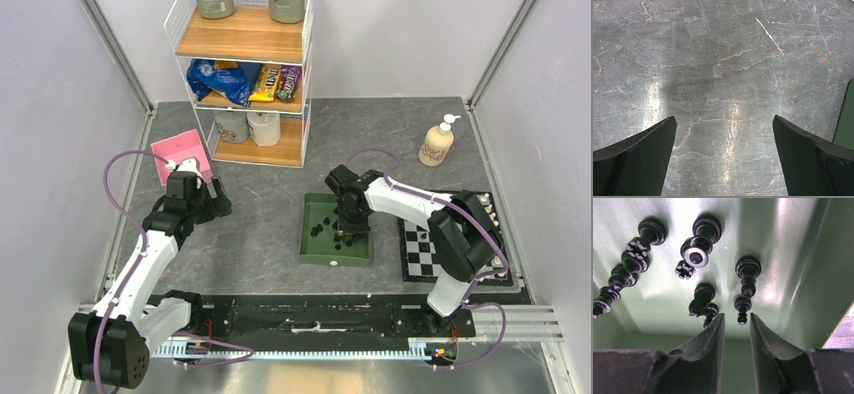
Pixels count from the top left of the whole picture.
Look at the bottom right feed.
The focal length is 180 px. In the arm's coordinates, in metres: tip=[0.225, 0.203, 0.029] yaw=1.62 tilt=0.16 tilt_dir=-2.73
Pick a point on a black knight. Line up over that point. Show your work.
Black knight: pixel (702, 302)
Going straight down, the gripper lands at: (737, 315)
Offset right in the image ≈ -0.027 m
Offset up in the image ≈ 0.015 m
Image right, in the arm's axes = (cos(yaw), sin(yaw)) = (cos(1.62), sin(1.62)) = (-0.049, 0.999)
Image up, in the arm's axes = (-sin(yaw), cos(yaw)) = (-0.999, -0.049)
Move = offset right × image right + offset up × image up = -0.027 × (-0.049, 0.999) + 0.015 × (-0.999, -0.049) = (-0.014, -0.028) m
Goal = tip + move = (0.225, 0.203) + (-0.014, -0.028) = (0.211, 0.175) m
Length of the move = √((-0.014)² + (-0.028)²) = 0.031 m
Lined up already (within 0.02 m)? 0.031 ≥ 0.02, so no
